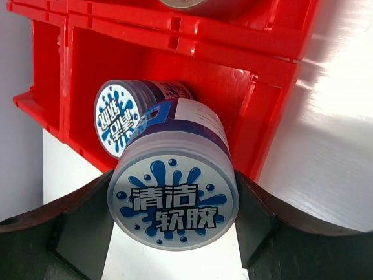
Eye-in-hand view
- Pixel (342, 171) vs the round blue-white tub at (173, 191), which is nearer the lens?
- The round blue-white tub at (173, 191)
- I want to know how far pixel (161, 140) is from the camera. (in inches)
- 4.5 inches
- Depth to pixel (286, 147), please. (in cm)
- 18.9 centimetres
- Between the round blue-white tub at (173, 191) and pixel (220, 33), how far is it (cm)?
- 8.5 centimetres
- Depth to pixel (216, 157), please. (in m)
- 0.114 metres
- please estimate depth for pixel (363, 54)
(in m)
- 0.152 metres
